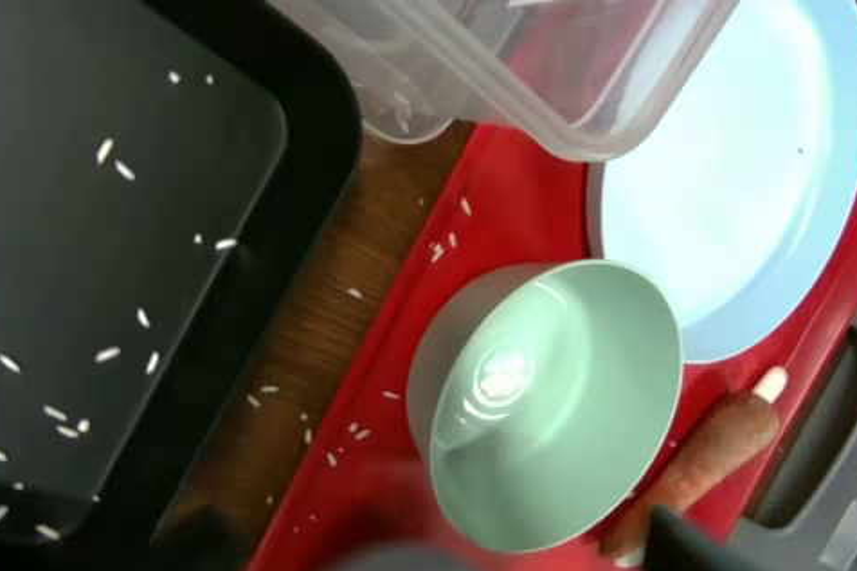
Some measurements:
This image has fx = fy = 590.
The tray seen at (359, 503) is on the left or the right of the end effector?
The tray seen at (359, 503) lies to the gripper's left.
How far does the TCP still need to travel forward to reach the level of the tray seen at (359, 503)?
Depth-wise, along the approach, the tray seen at (359, 503) lies in front of the fingers by 11.7 cm.
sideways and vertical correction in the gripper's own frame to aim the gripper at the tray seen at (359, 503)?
In gripper coordinates, pointing the fingers straight at the tray seen at (359, 503) calls for a shift of 3.3 cm to the left and 10.2 cm down.
